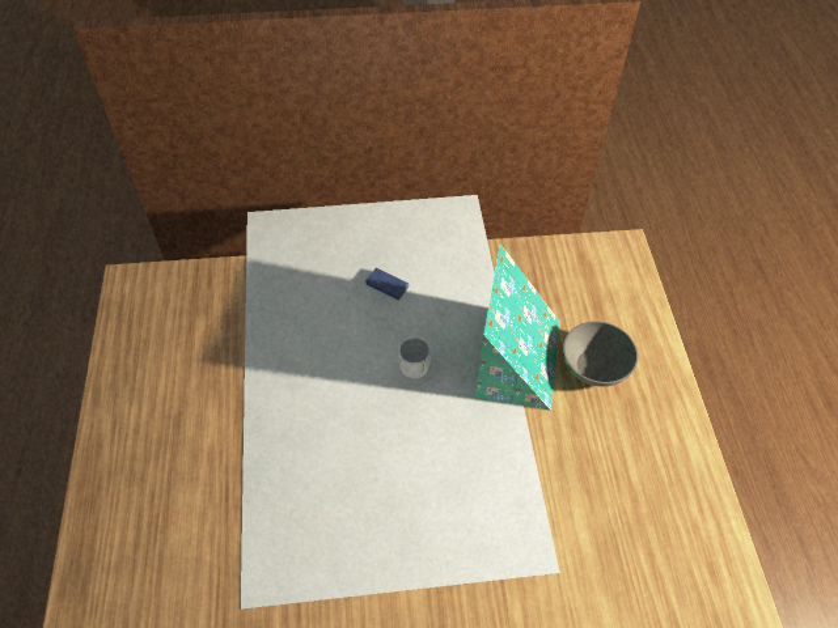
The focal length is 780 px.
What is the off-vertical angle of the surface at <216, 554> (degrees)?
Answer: 90 degrees
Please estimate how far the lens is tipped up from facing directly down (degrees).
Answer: 36 degrees
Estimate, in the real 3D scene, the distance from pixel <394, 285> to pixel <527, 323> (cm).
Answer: 23.0 cm
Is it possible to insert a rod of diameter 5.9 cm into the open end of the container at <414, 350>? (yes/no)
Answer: No
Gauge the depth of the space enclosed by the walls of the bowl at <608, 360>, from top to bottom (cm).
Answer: 3.8 cm
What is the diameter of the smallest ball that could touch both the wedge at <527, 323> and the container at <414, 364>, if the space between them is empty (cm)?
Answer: 7.1 cm
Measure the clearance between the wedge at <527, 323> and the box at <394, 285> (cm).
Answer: 13.3 cm
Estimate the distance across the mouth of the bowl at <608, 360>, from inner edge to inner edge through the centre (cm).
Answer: 10.1 cm
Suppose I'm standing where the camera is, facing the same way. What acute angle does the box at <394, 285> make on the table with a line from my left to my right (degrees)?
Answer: 31 degrees
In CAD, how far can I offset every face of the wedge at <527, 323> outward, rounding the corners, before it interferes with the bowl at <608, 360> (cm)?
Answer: 2.0 cm
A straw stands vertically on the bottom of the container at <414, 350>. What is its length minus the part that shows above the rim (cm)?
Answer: 3.6 cm
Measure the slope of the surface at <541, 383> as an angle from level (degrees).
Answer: 56 degrees
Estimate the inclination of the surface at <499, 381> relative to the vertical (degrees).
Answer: 0 degrees
